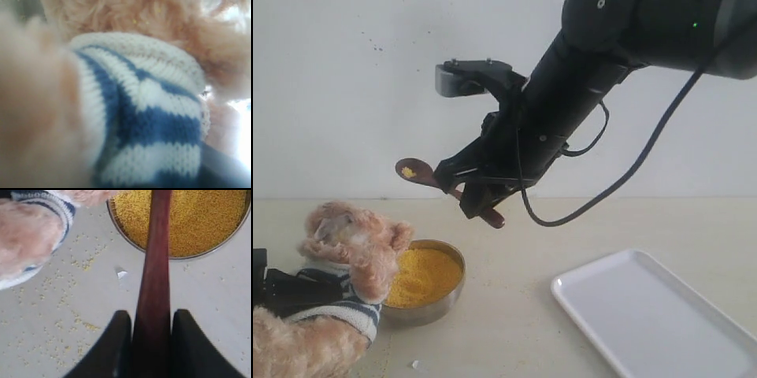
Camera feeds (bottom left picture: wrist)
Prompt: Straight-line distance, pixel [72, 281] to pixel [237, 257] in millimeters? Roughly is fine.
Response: 185

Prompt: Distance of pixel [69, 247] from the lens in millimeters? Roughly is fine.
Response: 387

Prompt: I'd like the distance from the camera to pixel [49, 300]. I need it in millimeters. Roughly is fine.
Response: 386

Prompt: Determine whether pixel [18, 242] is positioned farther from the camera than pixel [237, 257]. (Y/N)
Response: N.

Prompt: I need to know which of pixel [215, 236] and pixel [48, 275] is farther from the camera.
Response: pixel [48, 275]

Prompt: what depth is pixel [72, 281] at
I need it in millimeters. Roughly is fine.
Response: 382

